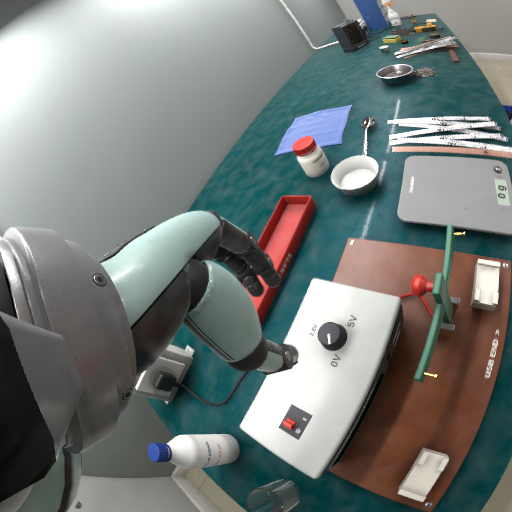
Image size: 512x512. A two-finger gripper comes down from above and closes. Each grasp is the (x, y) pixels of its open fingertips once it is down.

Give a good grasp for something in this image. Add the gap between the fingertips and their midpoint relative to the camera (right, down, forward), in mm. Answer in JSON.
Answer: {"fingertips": [[319, 355], [348, 319]], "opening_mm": 50, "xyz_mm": [85, 89, 242]}

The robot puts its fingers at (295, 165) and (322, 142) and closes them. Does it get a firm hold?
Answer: Yes

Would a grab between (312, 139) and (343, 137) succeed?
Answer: No

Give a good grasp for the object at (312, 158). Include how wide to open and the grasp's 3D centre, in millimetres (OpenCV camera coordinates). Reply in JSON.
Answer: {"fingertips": [[294, 161], [323, 145]], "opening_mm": 80, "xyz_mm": [123, -237, 514]}

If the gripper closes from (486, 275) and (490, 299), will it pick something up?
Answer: No

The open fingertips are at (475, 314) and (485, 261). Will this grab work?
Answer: Yes

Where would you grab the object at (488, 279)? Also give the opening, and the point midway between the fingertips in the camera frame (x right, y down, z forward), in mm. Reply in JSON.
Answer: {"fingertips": [[466, 283], [502, 290]], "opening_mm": 58, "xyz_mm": [304, 41, 213]}

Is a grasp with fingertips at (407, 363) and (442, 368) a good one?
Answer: No

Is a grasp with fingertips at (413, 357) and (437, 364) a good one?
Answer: No

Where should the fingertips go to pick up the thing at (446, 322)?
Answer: [[421, 295], [456, 299]]

